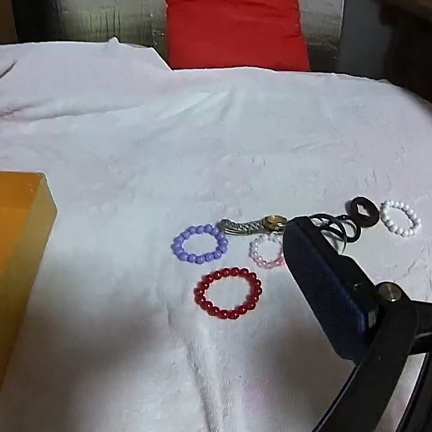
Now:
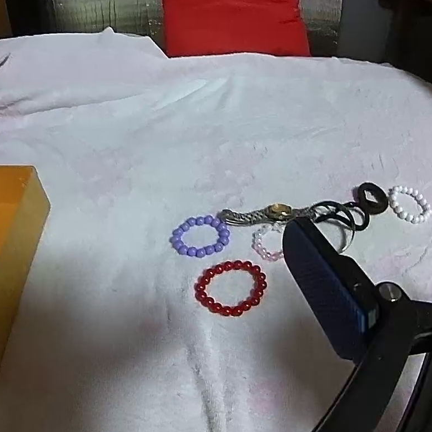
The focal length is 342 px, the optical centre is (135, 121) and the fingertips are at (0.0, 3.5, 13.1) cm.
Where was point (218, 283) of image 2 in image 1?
[216, 288]
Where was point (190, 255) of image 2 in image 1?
[190, 261]
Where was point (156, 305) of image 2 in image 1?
[157, 307]
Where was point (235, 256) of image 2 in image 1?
[232, 263]
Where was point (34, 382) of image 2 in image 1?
[39, 380]
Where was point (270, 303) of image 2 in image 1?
[265, 307]
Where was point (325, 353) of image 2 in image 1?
[320, 354]
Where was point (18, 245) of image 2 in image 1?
[25, 249]
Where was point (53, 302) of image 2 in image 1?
[58, 304]
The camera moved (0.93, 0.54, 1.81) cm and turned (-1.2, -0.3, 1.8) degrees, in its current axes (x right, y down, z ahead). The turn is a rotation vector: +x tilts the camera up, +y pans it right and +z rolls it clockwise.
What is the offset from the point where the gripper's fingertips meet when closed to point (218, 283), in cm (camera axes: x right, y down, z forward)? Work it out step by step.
Same point in image 1: (216, 288)
Lens distortion: too large to triangulate
Depth ≈ 28.4 cm
Right of the camera ≈ 7.6 cm
Down from the camera ≈ 15.0 cm
Offset = (right, down, depth) - fingertips = (7.6, 15.0, 28.4) - (0.0, 3.5, 13.1) = (7.6, 11.5, 15.3) cm
Between the fingers? no
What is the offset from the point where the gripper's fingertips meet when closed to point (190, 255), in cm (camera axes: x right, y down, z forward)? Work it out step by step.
Same point in image 1: (190, 261)
Lens distortion: too large to triangulate
Depth ≈ 31.9 cm
Right of the camera ≈ 5.5 cm
Down from the camera ≈ 13.4 cm
Offset = (right, down, depth) - fingertips = (5.5, 13.4, 31.9) - (0.0, 3.5, 13.1) = (5.5, 9.9, 18.8) cm
Between the fingers? no
